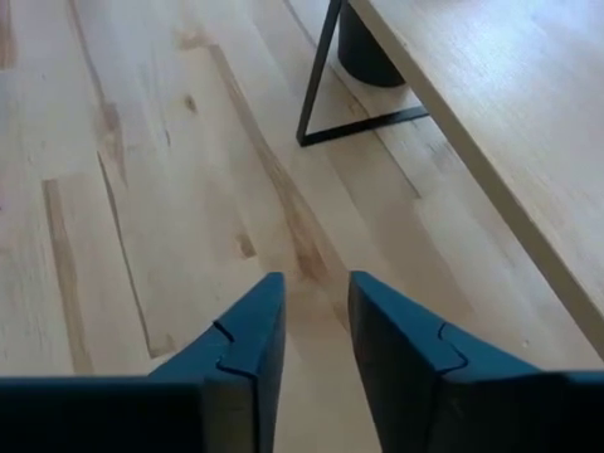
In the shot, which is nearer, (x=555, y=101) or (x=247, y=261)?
(x=555, y=101)

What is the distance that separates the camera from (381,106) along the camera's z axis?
1.260ft

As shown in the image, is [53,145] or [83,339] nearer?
[83,339]

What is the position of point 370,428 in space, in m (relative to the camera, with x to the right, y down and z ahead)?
(0.042, 0.123, 0.252)

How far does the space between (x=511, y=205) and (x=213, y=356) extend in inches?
5.69

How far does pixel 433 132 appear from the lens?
0.378 meters

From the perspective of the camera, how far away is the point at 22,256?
26.8 centimetres

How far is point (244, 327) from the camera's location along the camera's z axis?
7.4 centimetres

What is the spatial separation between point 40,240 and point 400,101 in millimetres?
324

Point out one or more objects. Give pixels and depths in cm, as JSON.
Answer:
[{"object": "raised wooden shelf", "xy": [516, 126], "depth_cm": 18.3}]

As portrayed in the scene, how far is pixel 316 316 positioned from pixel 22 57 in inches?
13.39

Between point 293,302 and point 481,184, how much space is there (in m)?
0.151

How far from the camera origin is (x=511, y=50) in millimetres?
209

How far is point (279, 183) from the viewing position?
0.327 m

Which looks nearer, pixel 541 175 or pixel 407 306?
pixel 407 306

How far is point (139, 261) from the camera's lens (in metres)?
0.280

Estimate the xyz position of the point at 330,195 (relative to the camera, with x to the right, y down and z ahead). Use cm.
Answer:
(2.2, -2.5, 32.9)

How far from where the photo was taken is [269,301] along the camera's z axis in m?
0.086
